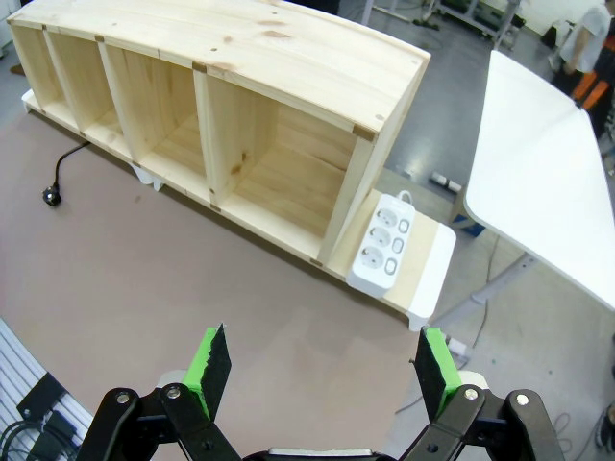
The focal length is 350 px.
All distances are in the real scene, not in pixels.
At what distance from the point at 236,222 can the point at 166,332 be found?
0.764ft

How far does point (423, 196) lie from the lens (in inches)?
78.96

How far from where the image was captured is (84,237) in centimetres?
56.4

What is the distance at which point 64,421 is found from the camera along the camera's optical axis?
19.57 inches

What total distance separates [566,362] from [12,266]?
245.0cm

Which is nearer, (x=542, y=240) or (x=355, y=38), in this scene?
(x=355, y=38)

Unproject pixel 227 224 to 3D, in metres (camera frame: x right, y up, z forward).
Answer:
(-0.147, 0.026, 0.622)

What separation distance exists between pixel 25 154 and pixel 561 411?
2.538 m

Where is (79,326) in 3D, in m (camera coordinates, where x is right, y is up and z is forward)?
(-0.384, -0.148, 0.483)

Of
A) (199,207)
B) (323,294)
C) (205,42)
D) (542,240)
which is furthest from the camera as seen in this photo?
(542,240)

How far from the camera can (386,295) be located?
1.778ft

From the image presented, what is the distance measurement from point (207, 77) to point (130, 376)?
17.41 inches

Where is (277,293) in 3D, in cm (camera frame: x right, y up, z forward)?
(-5.1, -9.2, 57.2)

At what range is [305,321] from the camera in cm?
55.4

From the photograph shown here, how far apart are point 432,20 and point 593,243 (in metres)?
4.022

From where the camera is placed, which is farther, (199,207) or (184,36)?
(199,207)

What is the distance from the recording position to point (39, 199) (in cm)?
58.7

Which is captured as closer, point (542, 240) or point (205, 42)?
point (205, 42)

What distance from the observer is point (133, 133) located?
1.737ft

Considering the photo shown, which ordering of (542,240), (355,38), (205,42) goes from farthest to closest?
(542,240)
(355,38)
(205,42)

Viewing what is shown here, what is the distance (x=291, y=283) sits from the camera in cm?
58.3

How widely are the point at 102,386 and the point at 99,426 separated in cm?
48.8

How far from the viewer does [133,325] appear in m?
0.504
